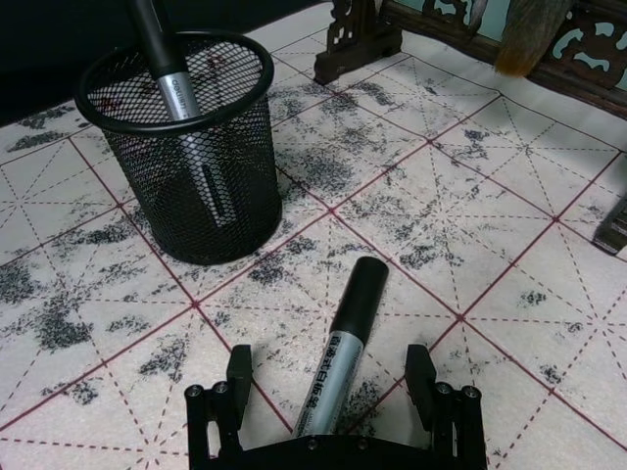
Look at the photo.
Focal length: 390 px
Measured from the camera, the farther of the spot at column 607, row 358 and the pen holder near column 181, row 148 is the spot at column 607, row 358.
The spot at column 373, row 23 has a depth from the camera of 13.4 inches.
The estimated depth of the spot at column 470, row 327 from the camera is 7.8 inches.
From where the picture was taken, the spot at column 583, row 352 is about 7.4 inches away.
